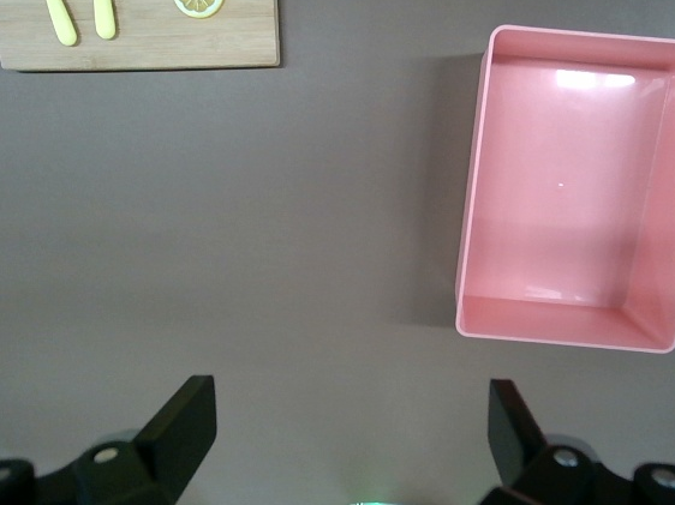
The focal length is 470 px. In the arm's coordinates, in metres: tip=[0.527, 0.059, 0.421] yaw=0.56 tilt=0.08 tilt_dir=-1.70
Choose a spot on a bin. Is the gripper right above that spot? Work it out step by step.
Bin: at (475, 181)
Going straight down, the gripper lands at: (391, 207)
Gap right in the picture ≈ 0.089 m
Gap up in the picture ≈ 0.040 m
Picture right, in the arm's axes = (cos(yaw), sin(yaw)) = (cos(0.56), sin(0.56)) = (0.847, 0.531)
Picture up, in the arm's axes = (-sin(yaw), cos(yaw)) = (-0.531, 0.847)
Move = gap right × picture right + gap up × picture up = 0.089 × (0.847, 0.531) + 0.040 × (-0.531, 0.847) = (0.054, 0.081) m
Goal = tip + move = (0.527, 0.059) + (0.054, 0.081) = (0.581, 0.140) m
Length of the move = √(0.054² + 0.081²) = 0.097 m
Lined up (within 0.02 m)? 0.097 ≥ 0.02, so no
